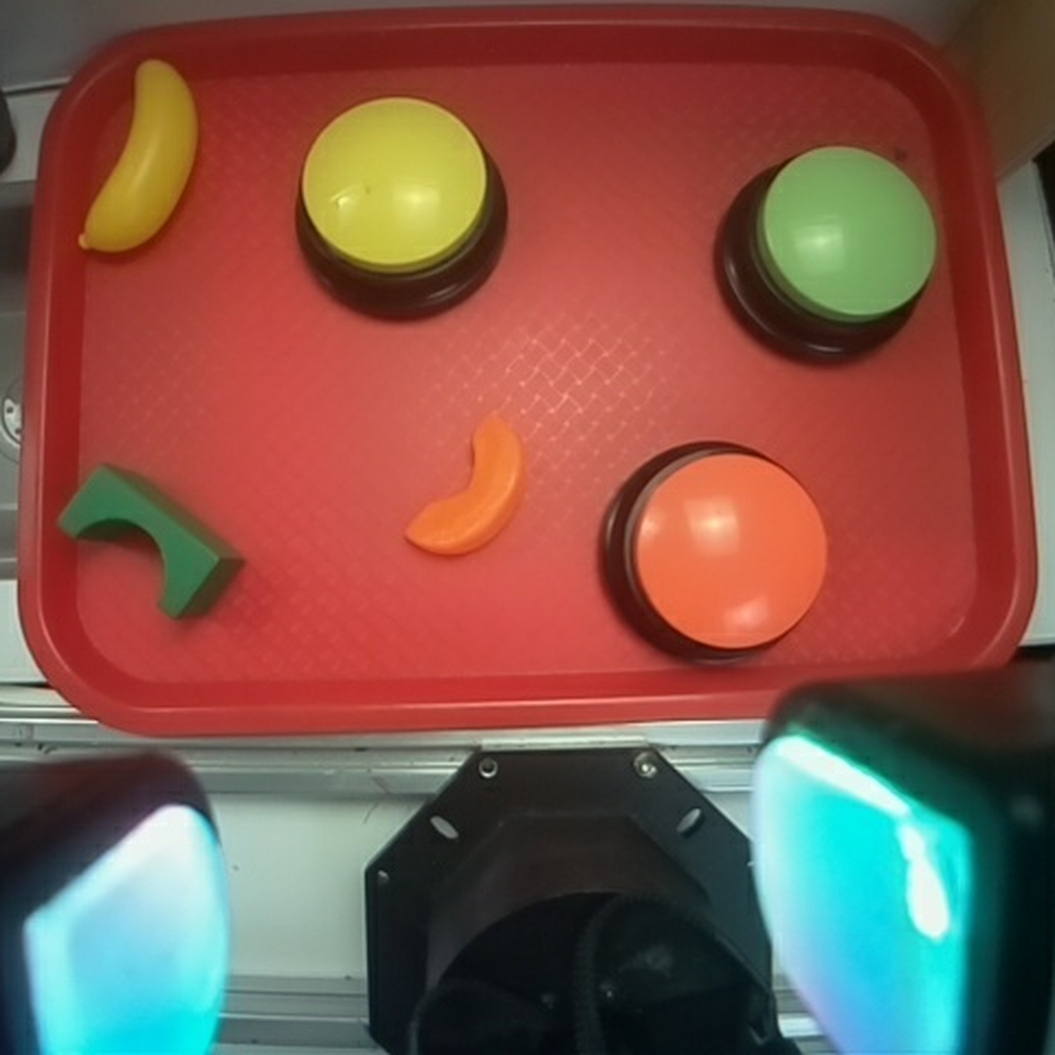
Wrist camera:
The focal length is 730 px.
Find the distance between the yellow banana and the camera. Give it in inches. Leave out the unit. 11.2
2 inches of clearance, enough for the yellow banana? Yep.
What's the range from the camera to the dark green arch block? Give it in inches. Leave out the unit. 10.2
